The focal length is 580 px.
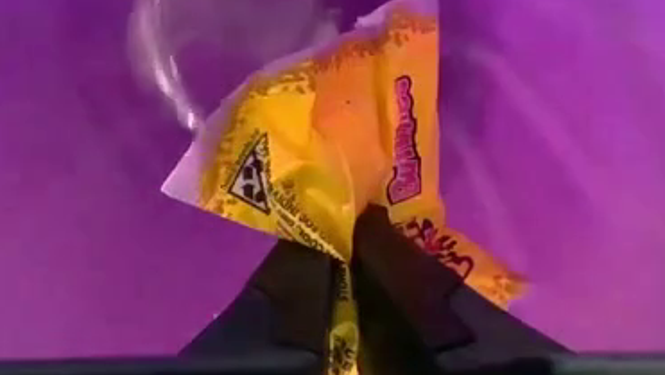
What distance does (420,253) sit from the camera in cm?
8.5

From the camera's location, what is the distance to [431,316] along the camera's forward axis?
67 mm

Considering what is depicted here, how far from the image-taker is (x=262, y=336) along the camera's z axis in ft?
0.202

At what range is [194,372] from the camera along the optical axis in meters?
0.035

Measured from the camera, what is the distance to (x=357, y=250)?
88 millimetres

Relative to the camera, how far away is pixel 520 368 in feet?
0.145

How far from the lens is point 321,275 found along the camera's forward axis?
7.7 centimetres

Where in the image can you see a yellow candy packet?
[321, 153]

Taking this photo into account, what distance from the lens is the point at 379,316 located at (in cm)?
7.9
